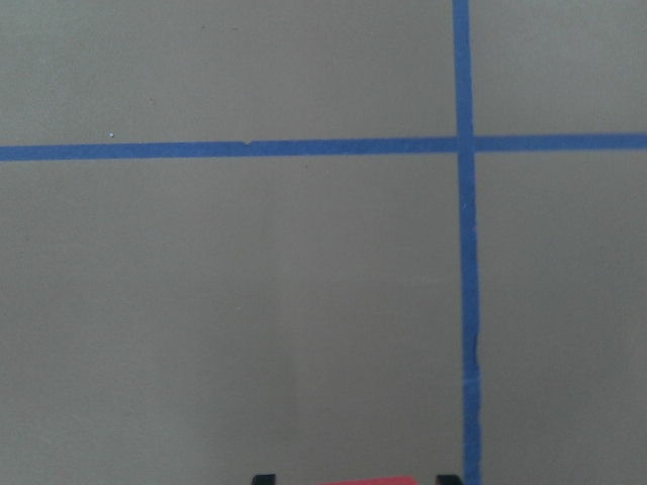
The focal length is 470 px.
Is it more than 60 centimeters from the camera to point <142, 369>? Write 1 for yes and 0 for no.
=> 0
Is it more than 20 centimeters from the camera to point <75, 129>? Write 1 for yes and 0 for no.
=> 1
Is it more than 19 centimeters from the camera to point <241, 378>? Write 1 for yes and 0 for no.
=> 1
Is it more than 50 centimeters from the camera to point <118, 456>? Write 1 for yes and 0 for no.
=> 0
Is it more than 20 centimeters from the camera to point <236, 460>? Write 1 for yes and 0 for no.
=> 1
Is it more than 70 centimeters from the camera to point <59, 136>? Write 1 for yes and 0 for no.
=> 0
